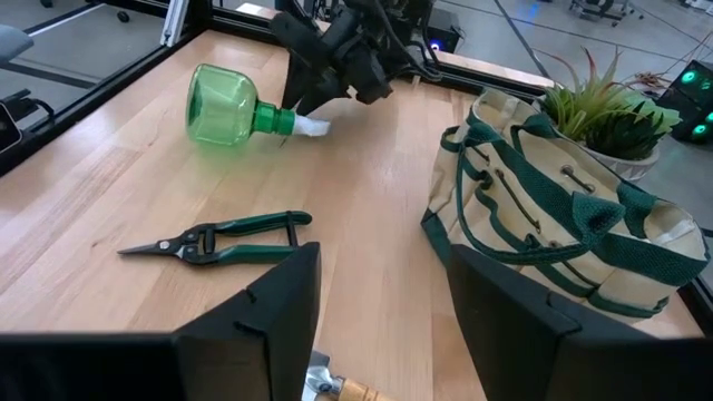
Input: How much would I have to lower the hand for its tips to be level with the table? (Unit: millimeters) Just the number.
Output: 191
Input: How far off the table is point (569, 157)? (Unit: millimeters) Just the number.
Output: 158
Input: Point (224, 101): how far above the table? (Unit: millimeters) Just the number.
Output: 72
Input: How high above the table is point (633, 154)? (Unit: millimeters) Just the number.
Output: 126
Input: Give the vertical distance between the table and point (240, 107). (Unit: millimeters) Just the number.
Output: 67
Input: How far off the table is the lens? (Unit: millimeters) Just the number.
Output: 276
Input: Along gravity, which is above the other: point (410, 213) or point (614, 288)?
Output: point (614, 288)
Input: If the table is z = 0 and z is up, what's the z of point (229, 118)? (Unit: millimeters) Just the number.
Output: 55
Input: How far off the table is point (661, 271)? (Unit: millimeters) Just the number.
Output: 138
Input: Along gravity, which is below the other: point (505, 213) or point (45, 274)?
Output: point (45, 274)
